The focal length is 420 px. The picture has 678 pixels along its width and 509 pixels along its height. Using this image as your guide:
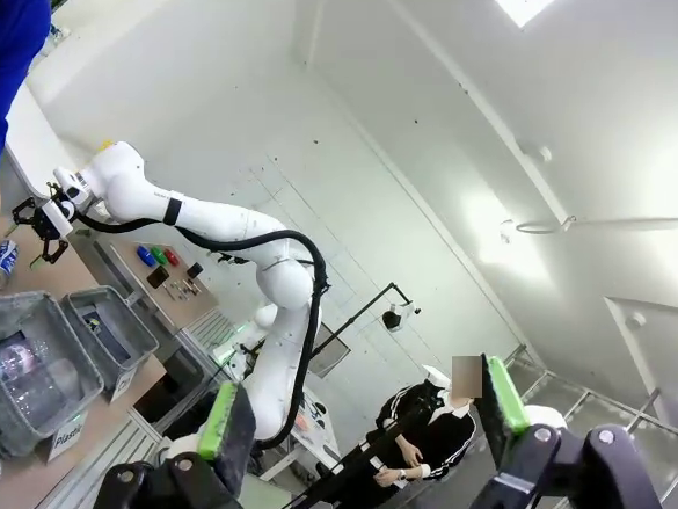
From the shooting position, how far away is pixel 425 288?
12.076 feet

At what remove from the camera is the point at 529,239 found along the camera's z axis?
2.559 metres

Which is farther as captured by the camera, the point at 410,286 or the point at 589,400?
the point at 410,286

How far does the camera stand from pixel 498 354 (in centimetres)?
379.1

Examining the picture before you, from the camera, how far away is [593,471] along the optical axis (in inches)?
3.07

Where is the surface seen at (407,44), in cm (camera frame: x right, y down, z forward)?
(38.9, -120.6, 218.3)

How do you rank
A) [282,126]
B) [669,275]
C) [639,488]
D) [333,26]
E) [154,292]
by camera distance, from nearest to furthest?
[639,488], [669,275], [154,292], [333,26], [282,126]

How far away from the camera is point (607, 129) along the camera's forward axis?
1.406m

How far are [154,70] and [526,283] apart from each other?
300.6 centimetres

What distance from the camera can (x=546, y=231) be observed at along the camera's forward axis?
89.12 inches

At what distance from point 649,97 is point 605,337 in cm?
186.8

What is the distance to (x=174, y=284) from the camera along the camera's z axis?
2380mm

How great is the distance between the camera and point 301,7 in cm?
283.4

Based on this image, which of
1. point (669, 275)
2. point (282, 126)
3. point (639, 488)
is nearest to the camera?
point (639, 488)

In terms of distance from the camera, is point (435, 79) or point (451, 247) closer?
point (435, 79)

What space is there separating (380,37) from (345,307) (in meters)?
2.208

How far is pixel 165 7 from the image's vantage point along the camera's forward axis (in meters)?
1.818

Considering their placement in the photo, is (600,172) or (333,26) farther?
(333,26)

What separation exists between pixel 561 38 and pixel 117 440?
77.00 inches

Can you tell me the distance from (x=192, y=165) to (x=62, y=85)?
1.784m

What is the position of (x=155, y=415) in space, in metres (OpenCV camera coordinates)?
(-1.040, 0.904, 2.098)

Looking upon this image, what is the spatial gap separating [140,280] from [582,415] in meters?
3.226

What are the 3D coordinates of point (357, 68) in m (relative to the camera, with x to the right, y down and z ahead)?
(0.134, -1.359, 2.870)
